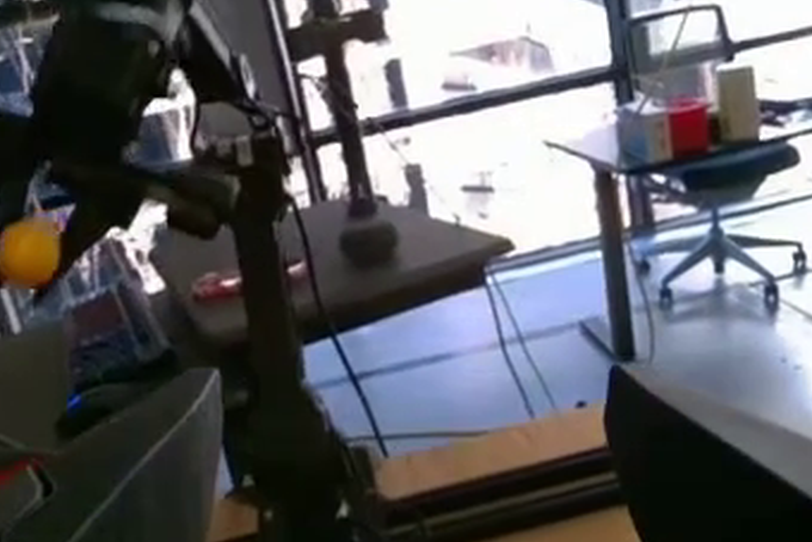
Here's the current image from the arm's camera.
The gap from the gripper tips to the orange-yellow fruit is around 323 millimeters.
